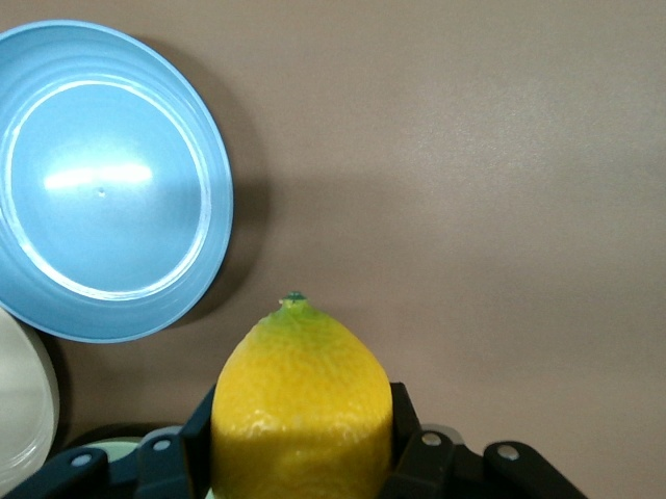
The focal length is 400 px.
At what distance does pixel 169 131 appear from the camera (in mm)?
257

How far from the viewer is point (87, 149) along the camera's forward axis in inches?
10.45

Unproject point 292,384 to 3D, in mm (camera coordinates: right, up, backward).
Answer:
(-11, -36, -108)

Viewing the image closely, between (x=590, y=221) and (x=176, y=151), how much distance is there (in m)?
0.267

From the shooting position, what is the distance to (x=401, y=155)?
25.3cm

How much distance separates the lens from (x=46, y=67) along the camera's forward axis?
9.89 inches

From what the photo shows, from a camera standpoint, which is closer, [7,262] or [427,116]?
[427,116]

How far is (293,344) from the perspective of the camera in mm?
118

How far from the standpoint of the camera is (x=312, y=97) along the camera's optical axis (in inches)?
9.86

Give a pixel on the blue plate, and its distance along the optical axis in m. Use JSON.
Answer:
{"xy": [104, 178], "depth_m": 0.268}

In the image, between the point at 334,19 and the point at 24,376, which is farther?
the point at 24,376

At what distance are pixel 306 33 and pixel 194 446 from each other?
0.229 meters

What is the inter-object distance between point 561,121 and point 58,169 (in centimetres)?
32.5

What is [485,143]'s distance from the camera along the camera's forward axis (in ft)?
0.810

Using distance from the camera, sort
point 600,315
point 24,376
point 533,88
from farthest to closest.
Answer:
point 24,376 > point 600,315 > point 533,88

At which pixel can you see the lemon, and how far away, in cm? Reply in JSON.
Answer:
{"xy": [301, 404], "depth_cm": 10.5}

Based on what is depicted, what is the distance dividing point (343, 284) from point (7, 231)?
0.771 ft

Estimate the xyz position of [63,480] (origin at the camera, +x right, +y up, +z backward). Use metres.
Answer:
(-0.065, -0.055, -0.096)

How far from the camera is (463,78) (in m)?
0.241
